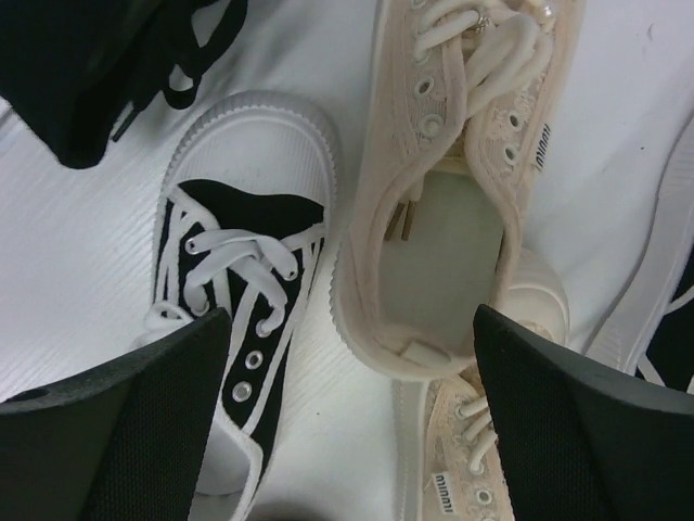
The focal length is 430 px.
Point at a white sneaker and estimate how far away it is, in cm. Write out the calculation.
Position in the image: (244, 208)
Opposite edges: (153, 280), (302, 317)
Span in the image = √((302 - 153)² + (317 - 280)²) = 154 px
Real span ≈ 7.6 cm
Distance from the camera = focal length × real span / span in the image = 430 × 7.6 / 154 = 21.2 cm
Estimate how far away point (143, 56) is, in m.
0.166
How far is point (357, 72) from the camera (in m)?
0.232
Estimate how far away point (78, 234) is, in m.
0.243
